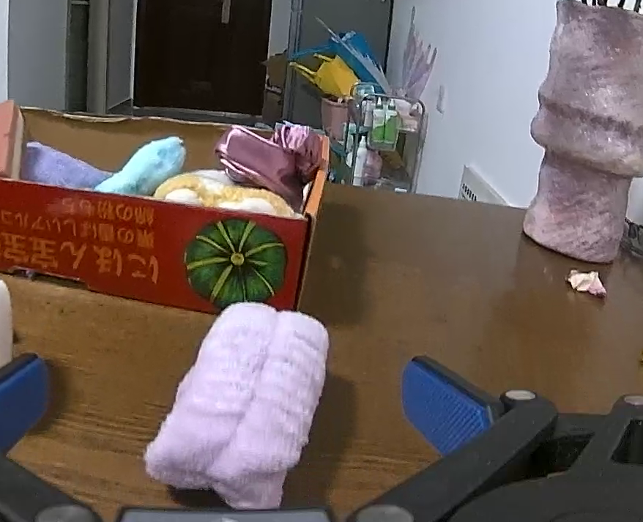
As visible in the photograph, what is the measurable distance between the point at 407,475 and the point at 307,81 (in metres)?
2.819

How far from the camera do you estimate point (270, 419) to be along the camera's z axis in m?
0.197

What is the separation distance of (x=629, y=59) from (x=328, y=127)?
7.774 feet

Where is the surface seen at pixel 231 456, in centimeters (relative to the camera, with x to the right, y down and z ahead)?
(-3.0, 6.9, 18.2)

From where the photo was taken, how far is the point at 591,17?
1.368 ft

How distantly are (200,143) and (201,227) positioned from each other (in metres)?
0.233

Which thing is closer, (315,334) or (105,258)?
(315,334)

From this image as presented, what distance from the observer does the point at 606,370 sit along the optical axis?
0.326 m

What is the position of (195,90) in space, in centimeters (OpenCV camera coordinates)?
(-109.6, -152.6, 461.3)

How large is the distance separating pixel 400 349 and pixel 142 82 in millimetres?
4822

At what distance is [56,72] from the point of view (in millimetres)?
3000

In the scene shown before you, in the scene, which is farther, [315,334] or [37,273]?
[37,273]

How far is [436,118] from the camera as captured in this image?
6.154 feet

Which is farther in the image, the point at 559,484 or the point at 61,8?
the point at 61,8

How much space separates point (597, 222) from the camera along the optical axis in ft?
1.586

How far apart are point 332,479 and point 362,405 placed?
56 millimetres

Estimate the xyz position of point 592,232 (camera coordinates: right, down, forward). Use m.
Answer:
(0.268, -0.024, 0.487)

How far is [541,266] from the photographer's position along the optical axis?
1.558ft

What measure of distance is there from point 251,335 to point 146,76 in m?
4.857

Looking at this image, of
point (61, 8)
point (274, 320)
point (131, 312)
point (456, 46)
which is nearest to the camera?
point (274, 320)

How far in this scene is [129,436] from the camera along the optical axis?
22.3 centimetres

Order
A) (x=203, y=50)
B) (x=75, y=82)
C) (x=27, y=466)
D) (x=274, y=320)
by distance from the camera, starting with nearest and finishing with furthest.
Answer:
(x=27, y=466)
(x=274, y=320)
(x=75, y=82)
(x=203, y=50)

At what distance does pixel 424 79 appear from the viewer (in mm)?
2033
